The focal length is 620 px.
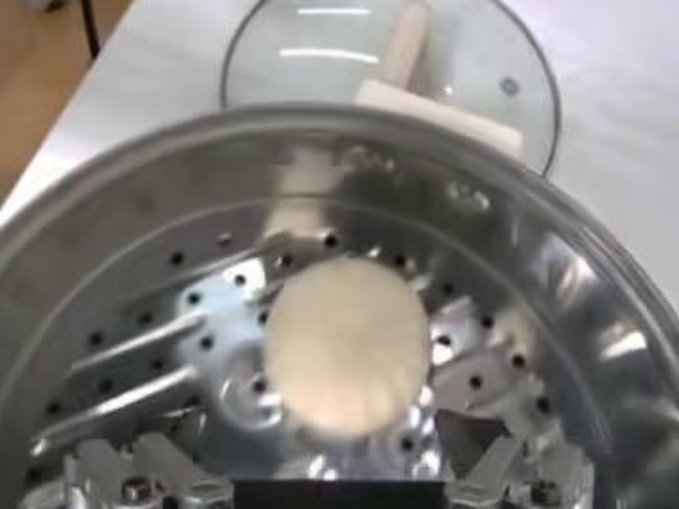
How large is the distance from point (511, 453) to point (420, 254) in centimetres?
15.2

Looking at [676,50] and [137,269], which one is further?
[676,50]

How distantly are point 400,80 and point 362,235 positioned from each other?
182 mm

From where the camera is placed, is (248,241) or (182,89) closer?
(248,241)

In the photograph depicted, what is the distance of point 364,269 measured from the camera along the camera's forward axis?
26.7 centimetres

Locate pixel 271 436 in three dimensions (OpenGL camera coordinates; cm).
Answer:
(-3.1, -8.2, -27.5)

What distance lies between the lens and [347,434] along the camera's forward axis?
269mm

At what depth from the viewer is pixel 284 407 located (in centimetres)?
28.0

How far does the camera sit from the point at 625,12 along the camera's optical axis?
0.60 metres

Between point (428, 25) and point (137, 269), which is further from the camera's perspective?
point (428, 25)

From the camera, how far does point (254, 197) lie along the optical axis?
1.013 ft

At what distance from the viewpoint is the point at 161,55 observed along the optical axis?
523mm

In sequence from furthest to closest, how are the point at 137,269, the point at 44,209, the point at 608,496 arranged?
the point at 137,269, the point at 608,496, the point at 44,209

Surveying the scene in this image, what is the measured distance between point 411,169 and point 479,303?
0.08 metres

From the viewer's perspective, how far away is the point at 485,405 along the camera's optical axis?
28.8 cm

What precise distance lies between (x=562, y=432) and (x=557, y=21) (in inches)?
16.79

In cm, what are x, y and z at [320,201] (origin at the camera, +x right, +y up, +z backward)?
(-1.0, 2.6, -31.5)

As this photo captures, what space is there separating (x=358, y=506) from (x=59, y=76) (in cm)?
149.7

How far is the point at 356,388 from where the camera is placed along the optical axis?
249 mm

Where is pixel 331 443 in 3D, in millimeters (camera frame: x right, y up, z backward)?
(-4, -85, -276)

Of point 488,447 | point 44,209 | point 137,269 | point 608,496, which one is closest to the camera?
point 488,447

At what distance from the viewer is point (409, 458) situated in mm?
277

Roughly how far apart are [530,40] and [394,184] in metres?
0.34
